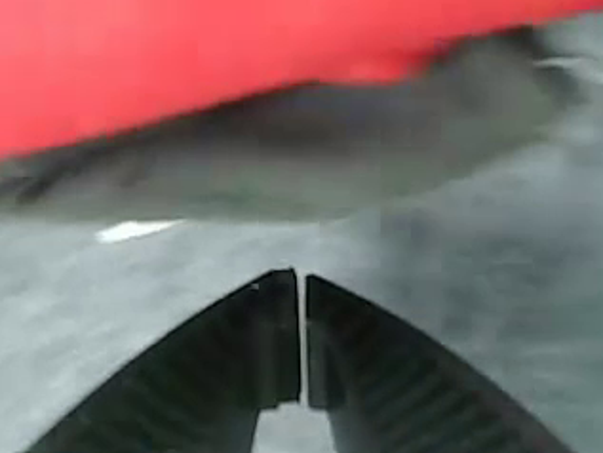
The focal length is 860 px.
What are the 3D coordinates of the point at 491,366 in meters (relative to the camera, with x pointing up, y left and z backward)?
(-0.025, -0.034, -0.155)

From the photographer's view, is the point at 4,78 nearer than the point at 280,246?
Yes

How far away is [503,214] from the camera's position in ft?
0.50

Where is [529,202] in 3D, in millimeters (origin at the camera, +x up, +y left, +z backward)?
(4, -41, -153)

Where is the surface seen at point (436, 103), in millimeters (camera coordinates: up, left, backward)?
(20, -22, -140)

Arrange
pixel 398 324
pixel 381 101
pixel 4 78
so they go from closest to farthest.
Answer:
pixel 4 78 < pixel 398 324 < pixel 381 101

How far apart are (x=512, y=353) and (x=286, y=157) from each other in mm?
54

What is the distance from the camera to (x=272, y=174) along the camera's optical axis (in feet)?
0.47

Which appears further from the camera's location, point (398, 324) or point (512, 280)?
point (512, 280)

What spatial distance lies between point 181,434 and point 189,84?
42 millimetres

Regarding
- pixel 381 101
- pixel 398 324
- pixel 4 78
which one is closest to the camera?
pixel 4 78

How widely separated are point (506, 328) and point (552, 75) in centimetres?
4.6

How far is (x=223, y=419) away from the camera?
0.10m

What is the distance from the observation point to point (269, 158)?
0.14 meters

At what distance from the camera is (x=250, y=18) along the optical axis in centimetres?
7.3

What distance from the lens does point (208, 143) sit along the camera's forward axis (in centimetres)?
14.4

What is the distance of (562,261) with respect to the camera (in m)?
0.15

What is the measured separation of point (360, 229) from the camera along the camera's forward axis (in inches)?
6.19

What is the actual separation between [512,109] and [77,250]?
85mm

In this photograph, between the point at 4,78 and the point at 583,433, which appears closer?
the point at 4,78

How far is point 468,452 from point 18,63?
0.06 metres

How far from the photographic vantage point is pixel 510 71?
139 mm
